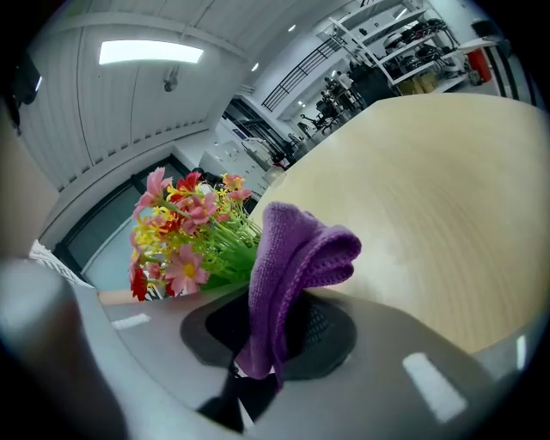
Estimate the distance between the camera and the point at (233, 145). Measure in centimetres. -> about 257 cm
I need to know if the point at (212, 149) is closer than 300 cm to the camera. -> yep
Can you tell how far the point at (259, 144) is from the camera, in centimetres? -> about 339 cm
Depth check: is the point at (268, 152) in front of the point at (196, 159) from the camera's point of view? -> nope
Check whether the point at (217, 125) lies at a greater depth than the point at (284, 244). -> yep
